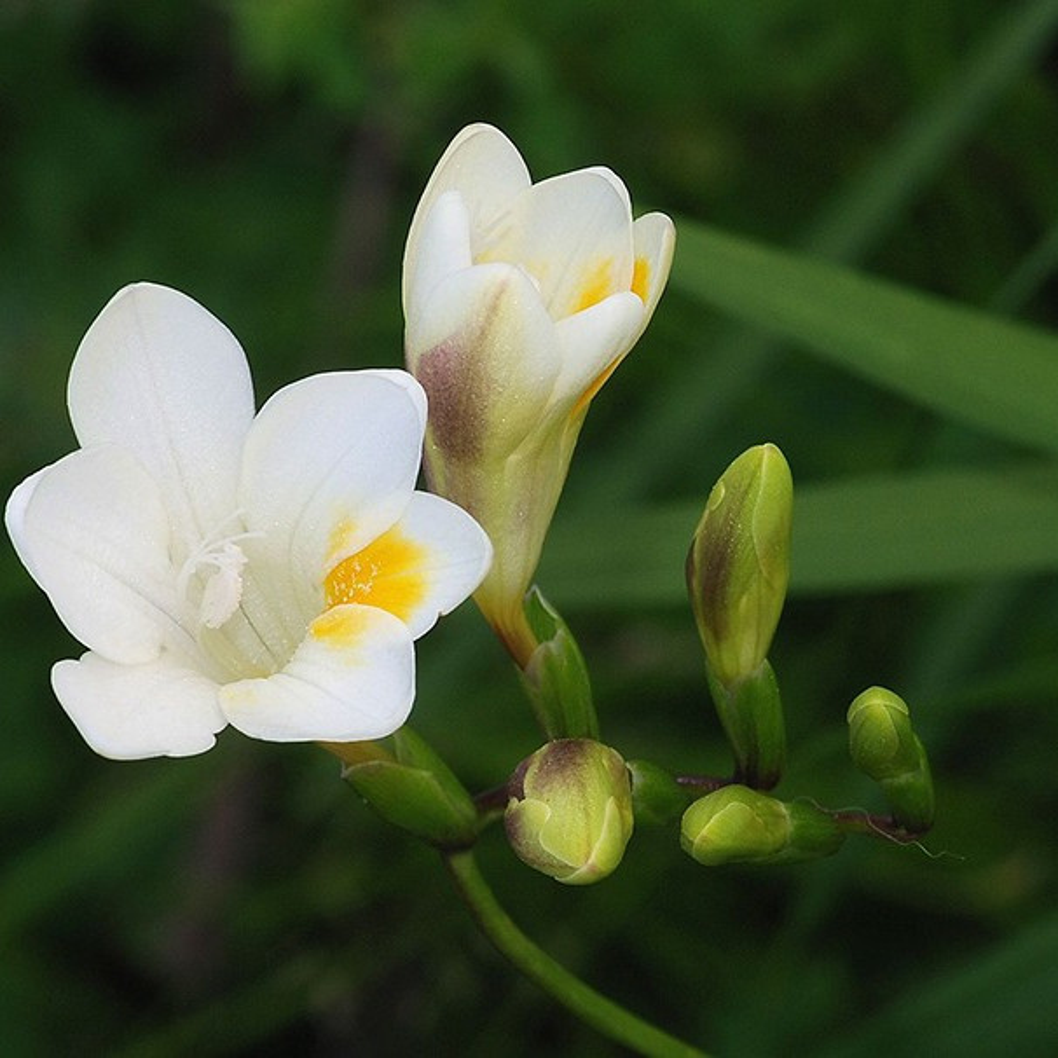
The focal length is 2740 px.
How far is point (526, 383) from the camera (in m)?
0.206
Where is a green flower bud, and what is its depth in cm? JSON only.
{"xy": [742, 563], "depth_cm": 21.4}
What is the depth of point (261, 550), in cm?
21.7
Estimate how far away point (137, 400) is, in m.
0.211
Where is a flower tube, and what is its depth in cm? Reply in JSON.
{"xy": [519, 334], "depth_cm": 20.3}
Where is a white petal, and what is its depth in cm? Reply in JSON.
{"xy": [166, 398], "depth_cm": 21.1}
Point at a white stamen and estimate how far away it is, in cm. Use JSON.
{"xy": [220, 575], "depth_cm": 21.1}
